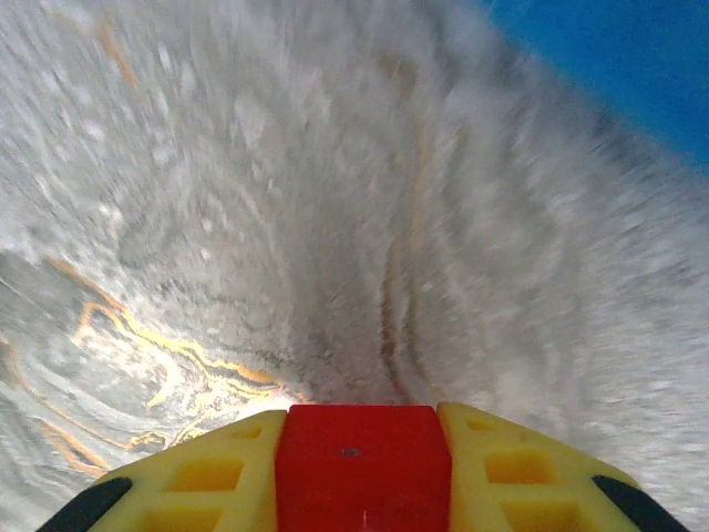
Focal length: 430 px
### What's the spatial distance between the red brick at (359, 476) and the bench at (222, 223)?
62 mm

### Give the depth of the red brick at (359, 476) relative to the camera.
74 mm

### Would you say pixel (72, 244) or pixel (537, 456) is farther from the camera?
pixel (72, 244)

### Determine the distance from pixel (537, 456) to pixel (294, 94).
85 mm

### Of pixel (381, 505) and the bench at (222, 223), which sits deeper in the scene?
the bench at (222, 223)

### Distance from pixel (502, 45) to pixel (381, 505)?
96 mm

